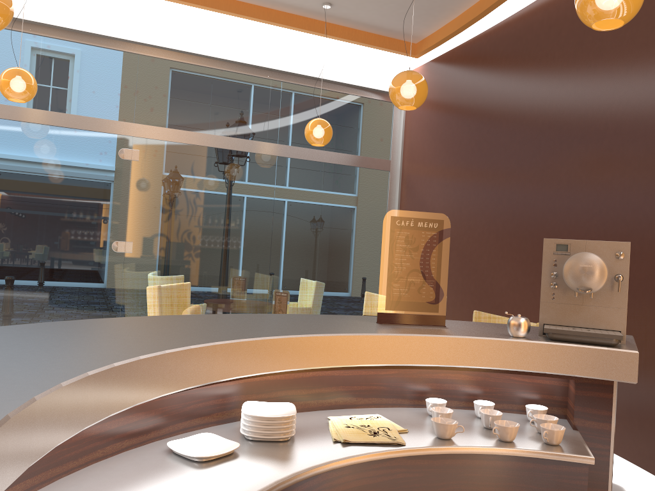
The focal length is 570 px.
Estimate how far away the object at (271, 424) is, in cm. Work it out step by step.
Edges: (240, 424), (295, 425)
True size ≈ 15.3 cm
Size in the image = √((295 - 240)² + (425 - 424)²) = 55 px
Depth = focal length · true size / size in the image = 570 · 15.3 / 55 = 158.6 cm
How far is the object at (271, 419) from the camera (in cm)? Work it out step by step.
Edges: (241, 419), (295, 420)
True size ≈ 15.3 cm
Size in the image = √((295 - 241)² + (420 - 419)²) = 54 px
Depth = focal length · true size / size in the image = 570 · 15.3 / 54 = 161.5 cm
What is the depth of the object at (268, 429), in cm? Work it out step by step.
Edges: (240, 429), (295, 431)
True size ≈ 15.4 cm
Size in the image = √((295 - 240)² + (431 - 429)²) = 55 px
Depth = focal length · true size / size in the image = 570 · 15.4 / 55 = 159.6 cm
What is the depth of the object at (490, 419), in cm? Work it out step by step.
Edges: (479, 413), (502, 413)
True size ≈ 7.2 cm
Size in the image = 502 - 479 = 23 px
Depth = focal length · true size / size in the image = 570 · 7.2 / 23 = 178.4 cm
